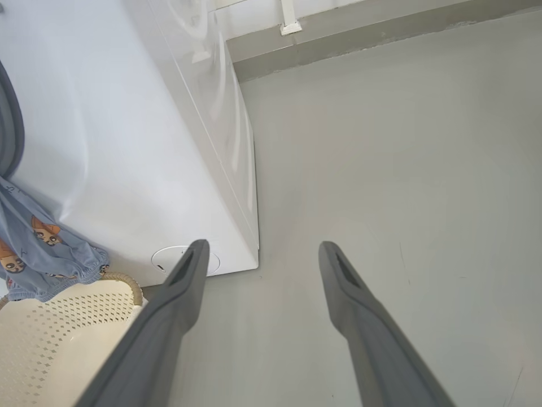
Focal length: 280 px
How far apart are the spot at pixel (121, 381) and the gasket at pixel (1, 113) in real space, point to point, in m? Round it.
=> About 0.32 meters.
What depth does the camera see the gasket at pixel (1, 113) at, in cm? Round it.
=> The camera is 24 centimeters from the gasket at pixel (1, 113).
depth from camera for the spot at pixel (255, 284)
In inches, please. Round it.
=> About 18 inches from the camera.
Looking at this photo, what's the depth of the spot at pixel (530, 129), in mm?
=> Roughly 533 millimeters from the viewpoint.
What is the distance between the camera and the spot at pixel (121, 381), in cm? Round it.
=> The depth is 5 centimeters.
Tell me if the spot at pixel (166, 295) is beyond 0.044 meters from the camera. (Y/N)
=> Y
